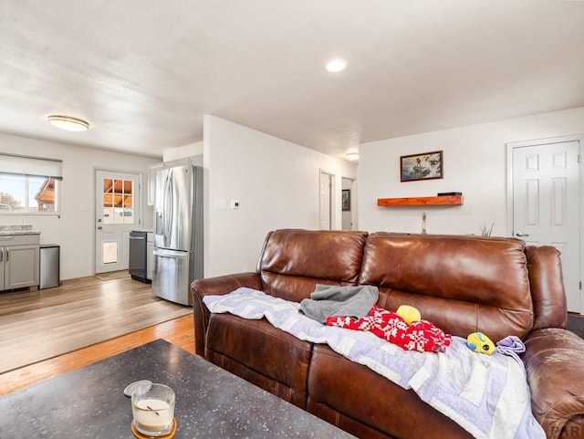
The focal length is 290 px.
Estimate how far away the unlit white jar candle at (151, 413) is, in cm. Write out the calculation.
Endpoints: (133, 414), (173, 414)
Physical size ~ 11.7 cm
Size in the image = 173 - 133 = 40 px
Distance from the camera = focal length * physical size / size in the image = 290 * 11.7 / 40 = 84.8 cm
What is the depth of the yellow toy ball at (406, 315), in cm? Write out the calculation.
Endpoints: (400, 305), (418, 321)
Physical size ~ 13.4 cm
Size in the image = sqrt((418 - 400)**2 + (321 - 305)**2) = 24 px
Distance from the camera = focal length * physical size / size in the image = 290 * 13.4 / 24 = 161.9 cm
